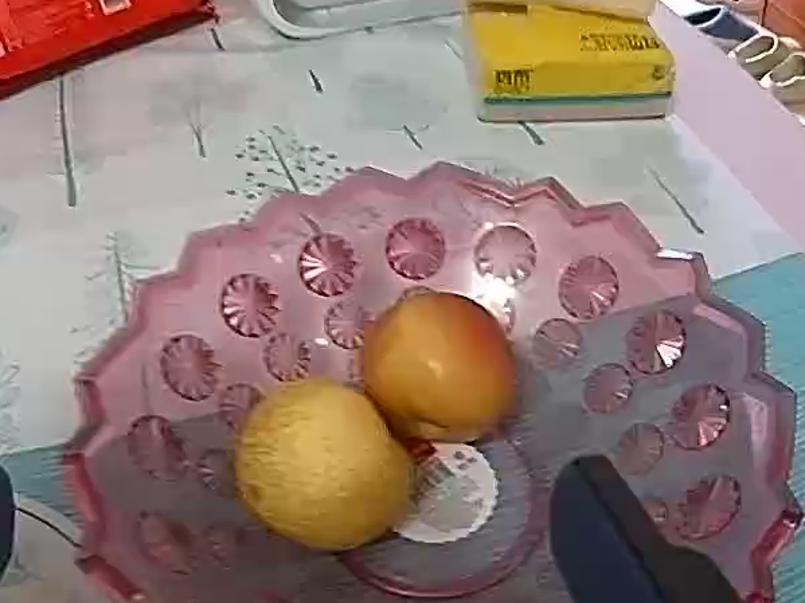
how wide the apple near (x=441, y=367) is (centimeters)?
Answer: 6.2 centimeters
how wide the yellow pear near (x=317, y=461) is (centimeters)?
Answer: 5.8 centimeters
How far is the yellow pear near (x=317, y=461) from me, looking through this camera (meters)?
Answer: 0.276 meters
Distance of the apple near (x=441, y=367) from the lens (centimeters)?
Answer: 31.3 centimeters
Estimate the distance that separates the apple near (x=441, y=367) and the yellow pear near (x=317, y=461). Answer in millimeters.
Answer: 67 millimeters
